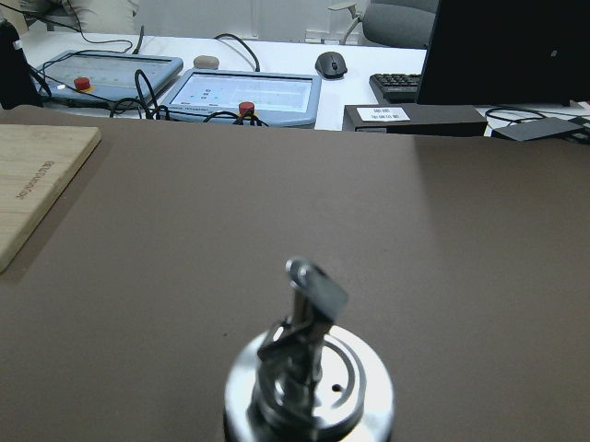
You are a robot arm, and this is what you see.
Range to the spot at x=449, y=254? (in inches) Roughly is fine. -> 16
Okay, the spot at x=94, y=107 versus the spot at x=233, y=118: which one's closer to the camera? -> spot at x=233, y=118
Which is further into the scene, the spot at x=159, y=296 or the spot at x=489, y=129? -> spot at x=489, y=129
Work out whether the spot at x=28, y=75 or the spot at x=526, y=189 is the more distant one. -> spot at x=28, y=75
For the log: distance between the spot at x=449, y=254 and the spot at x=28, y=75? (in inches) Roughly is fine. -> 28
